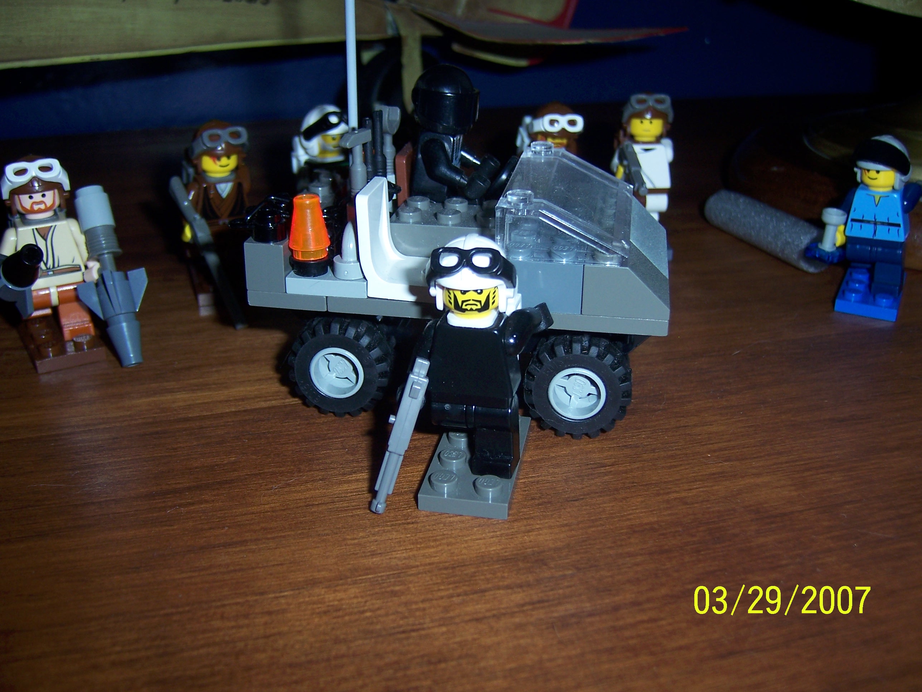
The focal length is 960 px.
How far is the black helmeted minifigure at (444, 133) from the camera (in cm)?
20.7
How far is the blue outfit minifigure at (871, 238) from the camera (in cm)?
26.0
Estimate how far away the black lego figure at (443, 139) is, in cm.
20.7
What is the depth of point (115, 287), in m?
0.214
